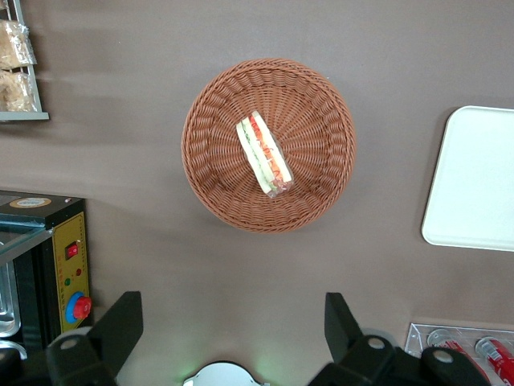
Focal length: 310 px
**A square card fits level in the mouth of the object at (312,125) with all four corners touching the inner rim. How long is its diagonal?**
11 inches

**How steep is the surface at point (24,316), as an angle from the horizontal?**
1 degree

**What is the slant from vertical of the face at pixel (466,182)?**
90 degrees

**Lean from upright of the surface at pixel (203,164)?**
30 degrees

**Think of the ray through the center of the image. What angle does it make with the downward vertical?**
15 degrees

